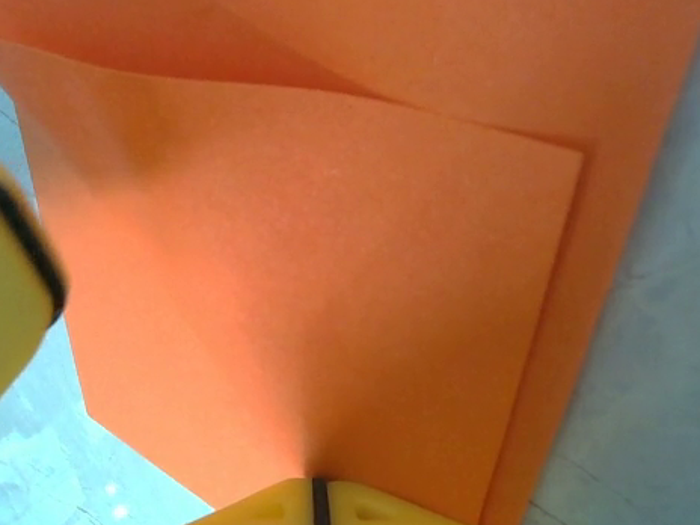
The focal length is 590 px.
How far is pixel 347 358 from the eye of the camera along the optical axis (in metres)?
0.07

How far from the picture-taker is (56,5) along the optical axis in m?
0.08

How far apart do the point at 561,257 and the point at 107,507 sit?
14.9cm

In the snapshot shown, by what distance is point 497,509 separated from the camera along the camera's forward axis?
0.07 m

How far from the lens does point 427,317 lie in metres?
0.06

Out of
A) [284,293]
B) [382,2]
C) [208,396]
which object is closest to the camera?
[382,2]

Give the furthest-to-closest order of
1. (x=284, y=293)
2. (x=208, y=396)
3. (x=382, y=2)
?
(x=208, y=396) > (x=284, y=293) > (x=382, y=2)

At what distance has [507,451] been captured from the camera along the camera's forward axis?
0.07 metres

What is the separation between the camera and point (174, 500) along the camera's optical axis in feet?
0.42

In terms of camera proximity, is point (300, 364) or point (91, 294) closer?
point (300, 364)

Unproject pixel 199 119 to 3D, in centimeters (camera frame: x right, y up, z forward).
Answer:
(-1.8, 1.7, 7.1)

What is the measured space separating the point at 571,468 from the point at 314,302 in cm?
3.4

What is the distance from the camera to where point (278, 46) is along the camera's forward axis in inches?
2.41

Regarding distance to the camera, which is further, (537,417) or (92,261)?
(92,261)

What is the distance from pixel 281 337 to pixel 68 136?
46 millimetres

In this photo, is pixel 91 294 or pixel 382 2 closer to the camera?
pixel 382 2

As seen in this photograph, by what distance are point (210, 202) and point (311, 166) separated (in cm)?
1.9

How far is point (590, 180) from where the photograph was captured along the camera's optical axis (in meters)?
0.05

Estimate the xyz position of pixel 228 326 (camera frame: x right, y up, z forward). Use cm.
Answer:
(-1.8, -0.9, 8.6)

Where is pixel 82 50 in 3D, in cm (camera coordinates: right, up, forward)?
(-3.7, 2.9, 8.0)

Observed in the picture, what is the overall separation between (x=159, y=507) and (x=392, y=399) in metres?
0.09

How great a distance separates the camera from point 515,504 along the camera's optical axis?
0.07m
